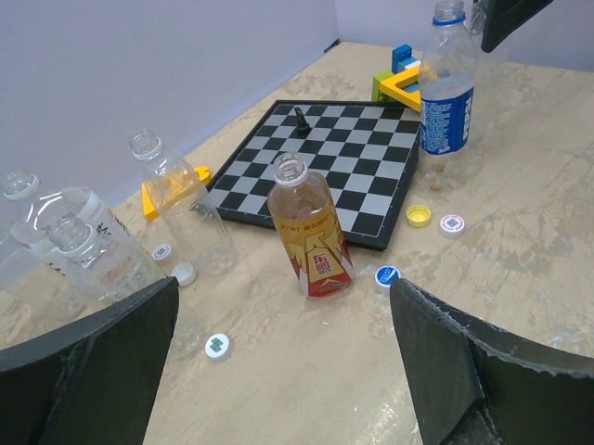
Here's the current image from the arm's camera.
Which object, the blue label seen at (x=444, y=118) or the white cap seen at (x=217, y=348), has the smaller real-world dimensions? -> The white cap.
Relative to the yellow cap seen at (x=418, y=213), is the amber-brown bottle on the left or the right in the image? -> Left.
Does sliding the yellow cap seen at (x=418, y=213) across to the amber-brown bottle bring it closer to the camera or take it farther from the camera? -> Closer.
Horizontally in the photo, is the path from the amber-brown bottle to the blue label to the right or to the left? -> Right.
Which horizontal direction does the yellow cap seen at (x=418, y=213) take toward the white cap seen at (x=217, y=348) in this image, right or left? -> Left.
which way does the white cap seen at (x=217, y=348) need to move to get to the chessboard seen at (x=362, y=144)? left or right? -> Right.
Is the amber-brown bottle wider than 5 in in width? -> No.
